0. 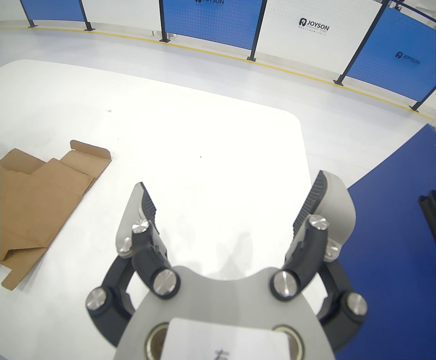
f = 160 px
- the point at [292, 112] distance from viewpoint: 1.91 m
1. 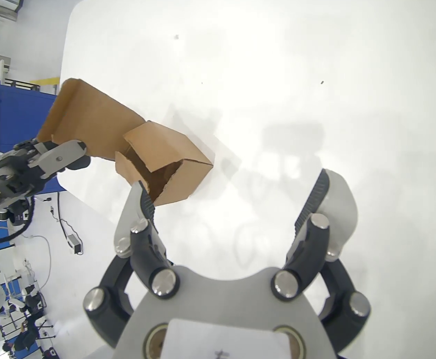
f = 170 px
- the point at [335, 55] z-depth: 0.17 m
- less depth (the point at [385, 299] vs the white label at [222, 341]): The white label at [222, 341]
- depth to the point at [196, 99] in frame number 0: 0.47 m
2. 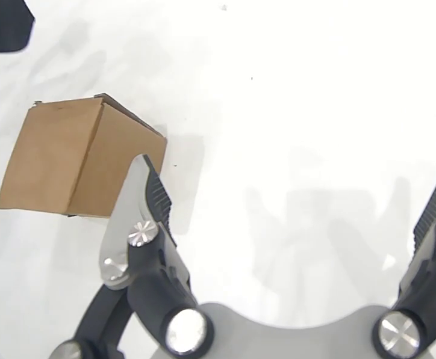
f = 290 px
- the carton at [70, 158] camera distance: 0.22 m
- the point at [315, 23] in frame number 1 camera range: 0.17 m
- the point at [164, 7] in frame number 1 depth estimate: 0.28 m
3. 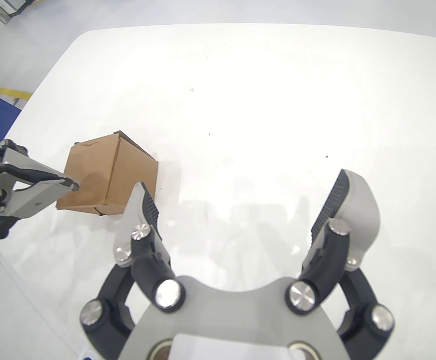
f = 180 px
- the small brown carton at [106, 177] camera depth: 0.21 m
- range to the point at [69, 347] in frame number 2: 0.08 m
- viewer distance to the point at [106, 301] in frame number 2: 0.09 m
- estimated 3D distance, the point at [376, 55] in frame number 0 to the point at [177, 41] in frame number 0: 3.09 m
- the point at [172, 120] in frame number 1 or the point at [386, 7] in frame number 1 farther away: The point at [172, 120] in frame number 1
